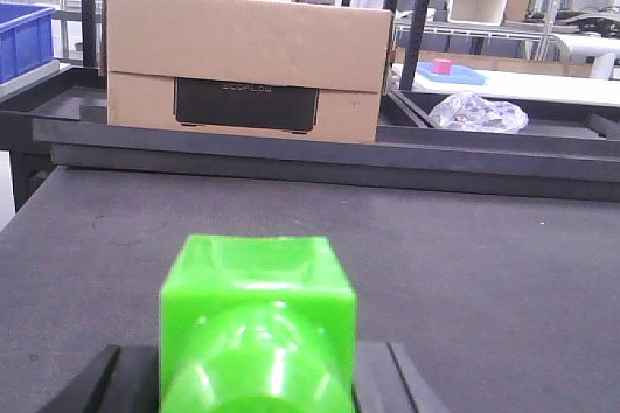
Can I get the width of the cardboard box? Answer in cm.

21.5 centimetres

Check which of the belt and the black rail is farther from the camera.

the black rail

I'd like the real length of the cardboard box, please. Answer in cm.

44.8 centimetres

In terms of distance to the camera, which is greater: the cardboard box or the bright green block?

the cardboard box

